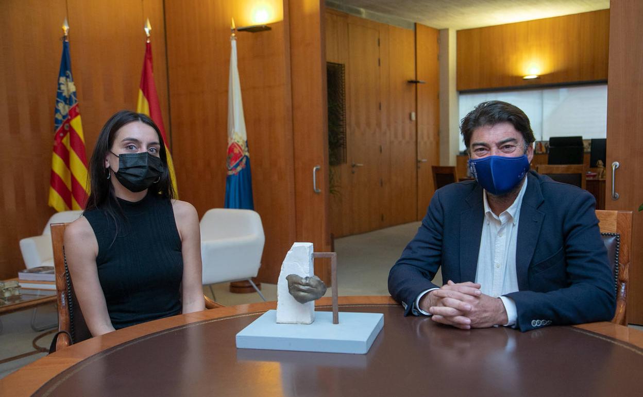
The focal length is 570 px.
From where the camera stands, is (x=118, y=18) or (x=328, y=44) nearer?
(x=118, y=18)

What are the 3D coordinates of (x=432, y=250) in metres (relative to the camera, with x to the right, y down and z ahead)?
(0.36, 0.17, 1.88)

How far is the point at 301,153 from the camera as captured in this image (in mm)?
5035

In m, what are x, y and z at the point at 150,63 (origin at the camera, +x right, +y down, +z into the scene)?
(-1.48, -1.17, 4.96)

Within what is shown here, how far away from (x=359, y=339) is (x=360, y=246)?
6207 millimetres

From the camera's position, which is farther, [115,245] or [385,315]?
[115,245]

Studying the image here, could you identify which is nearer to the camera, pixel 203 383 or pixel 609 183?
pixel 203 383

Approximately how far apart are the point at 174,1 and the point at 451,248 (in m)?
4.67

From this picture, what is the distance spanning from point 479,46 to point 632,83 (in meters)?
7.11

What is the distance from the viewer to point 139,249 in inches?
76.5

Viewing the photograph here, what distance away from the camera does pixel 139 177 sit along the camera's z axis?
193 centimetres

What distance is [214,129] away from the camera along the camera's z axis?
5.46m

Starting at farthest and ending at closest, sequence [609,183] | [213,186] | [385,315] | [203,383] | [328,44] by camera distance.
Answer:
[328,44] > [213,186] > [609,183] > [385,315] > [203,383]

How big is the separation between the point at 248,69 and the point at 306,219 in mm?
1453

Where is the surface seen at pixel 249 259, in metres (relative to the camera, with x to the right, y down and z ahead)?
(-0.49, 0.41, 3.89)

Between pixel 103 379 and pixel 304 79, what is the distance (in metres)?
4.05

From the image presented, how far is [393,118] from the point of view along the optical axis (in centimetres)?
923

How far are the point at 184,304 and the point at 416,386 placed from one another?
1.17 m

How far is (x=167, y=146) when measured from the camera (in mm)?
5500

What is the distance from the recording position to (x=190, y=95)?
5.60 meters

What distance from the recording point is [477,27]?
10.3m

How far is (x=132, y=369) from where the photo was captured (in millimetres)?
1201

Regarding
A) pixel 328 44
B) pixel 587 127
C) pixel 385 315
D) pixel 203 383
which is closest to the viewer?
pixel 203 383
